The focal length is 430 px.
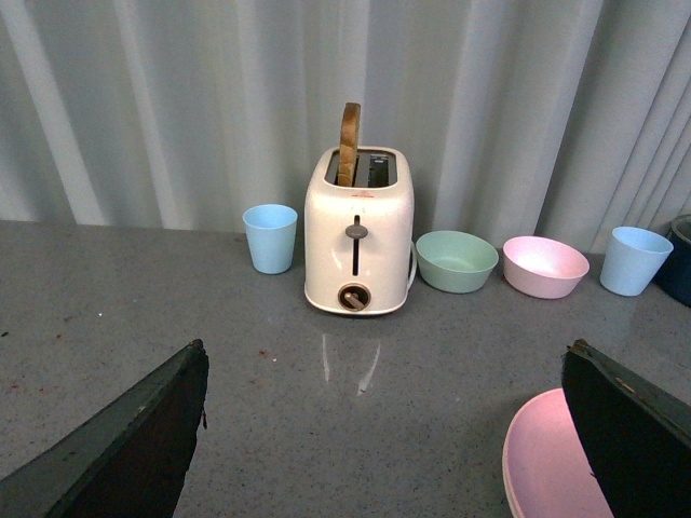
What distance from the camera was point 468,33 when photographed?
21.87 inches

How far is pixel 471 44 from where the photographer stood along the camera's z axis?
0.563m

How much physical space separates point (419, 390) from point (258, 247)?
0.300 metres

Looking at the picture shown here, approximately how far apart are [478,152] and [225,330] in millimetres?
458

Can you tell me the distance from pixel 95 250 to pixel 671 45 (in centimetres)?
85.5

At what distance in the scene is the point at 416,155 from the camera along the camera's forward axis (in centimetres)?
68.6

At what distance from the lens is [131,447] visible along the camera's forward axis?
0.069 metres

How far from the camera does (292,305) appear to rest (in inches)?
22.69

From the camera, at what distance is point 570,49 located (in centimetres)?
53.9

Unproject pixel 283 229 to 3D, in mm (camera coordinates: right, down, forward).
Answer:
(-85, -50, 597)

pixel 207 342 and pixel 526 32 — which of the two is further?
pixel 526 32

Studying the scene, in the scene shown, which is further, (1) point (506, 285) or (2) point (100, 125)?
(2) point (100, 125)

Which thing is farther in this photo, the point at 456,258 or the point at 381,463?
the point at 456,258

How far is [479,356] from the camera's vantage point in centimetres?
50.4

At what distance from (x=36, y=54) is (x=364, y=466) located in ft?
2.254

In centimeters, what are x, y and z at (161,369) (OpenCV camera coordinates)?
(-3.7, 2.1, 8.7)

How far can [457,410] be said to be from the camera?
0.436 metres
